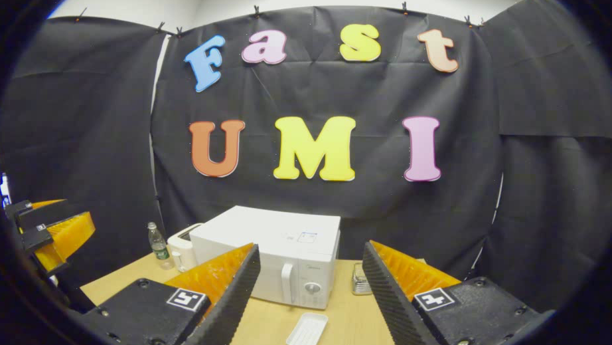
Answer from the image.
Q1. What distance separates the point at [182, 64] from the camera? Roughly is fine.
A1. Maybe 0.92 m.

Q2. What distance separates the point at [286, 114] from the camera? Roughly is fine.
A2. Maybe 0.93 m.

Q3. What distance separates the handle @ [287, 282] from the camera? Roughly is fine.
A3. Maybe 0.47 m.

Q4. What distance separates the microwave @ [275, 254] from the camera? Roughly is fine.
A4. Maybe 0.49 m.

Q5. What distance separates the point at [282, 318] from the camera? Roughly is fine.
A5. Maybe 0.49 m.

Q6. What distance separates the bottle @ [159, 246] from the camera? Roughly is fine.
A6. Maybe 0.58 m.

